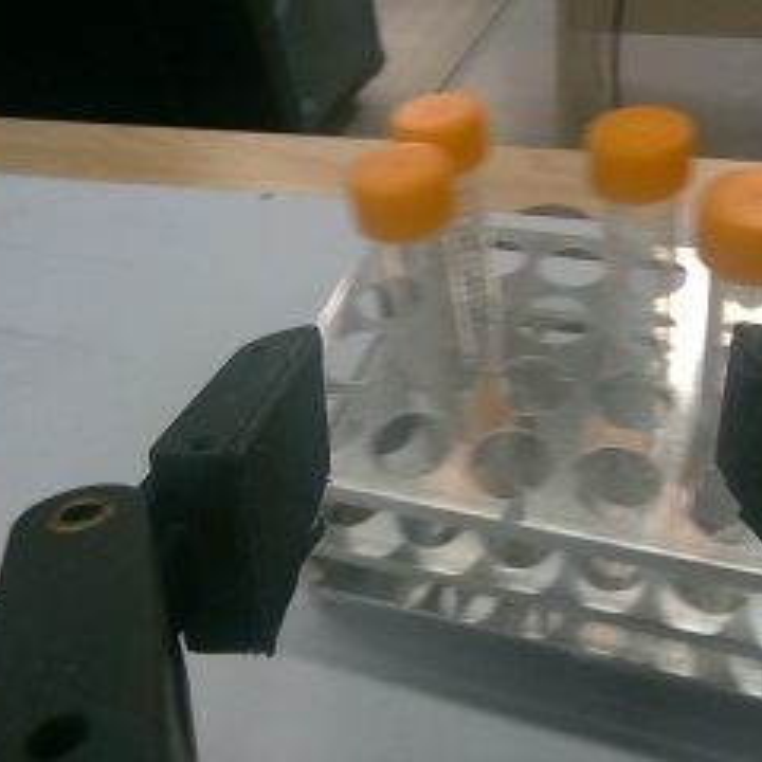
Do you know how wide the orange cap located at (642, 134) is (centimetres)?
1.9 centimetres
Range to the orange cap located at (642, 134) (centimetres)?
13.4 centimetres
